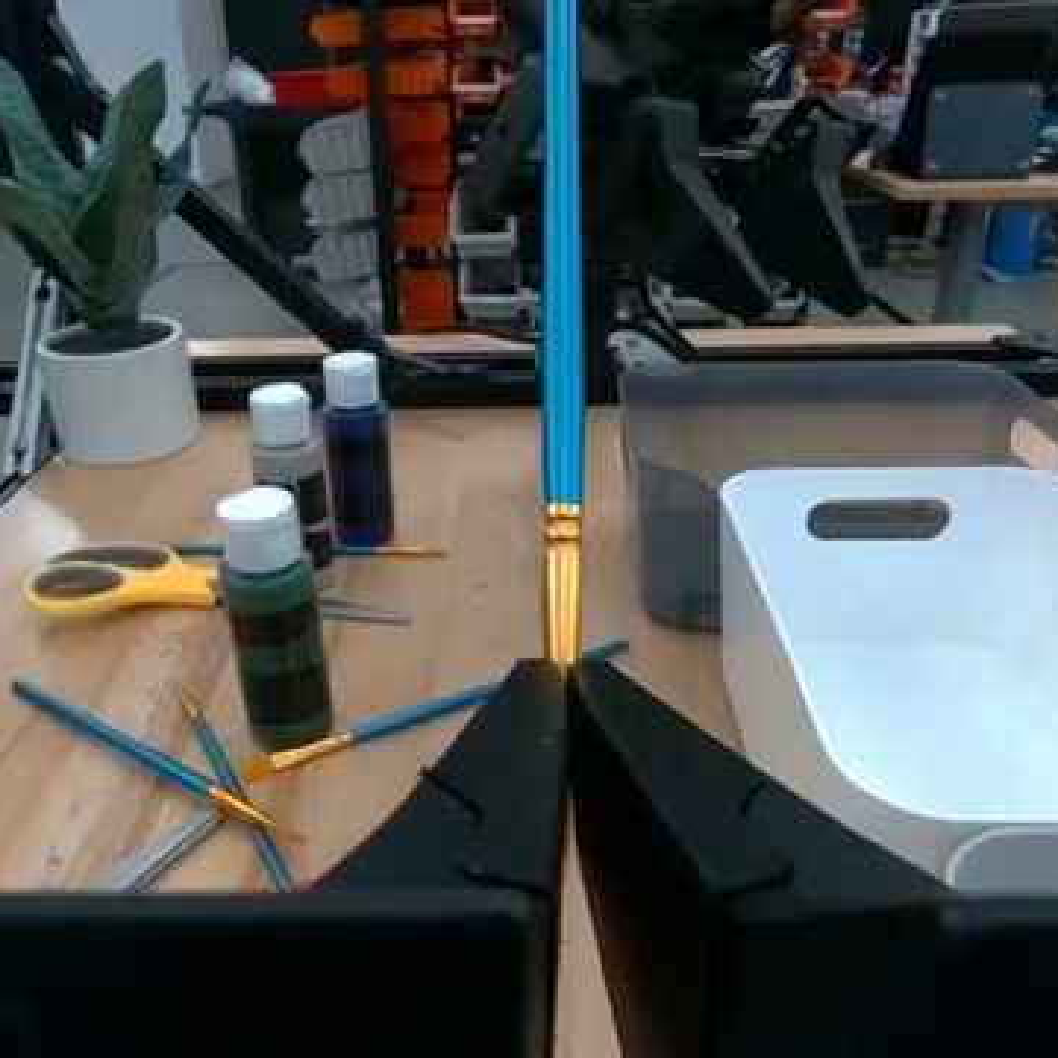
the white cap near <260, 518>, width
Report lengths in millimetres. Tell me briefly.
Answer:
About 26 mm.
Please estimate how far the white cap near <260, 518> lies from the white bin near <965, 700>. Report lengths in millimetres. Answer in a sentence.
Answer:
It comes to 280 mm.
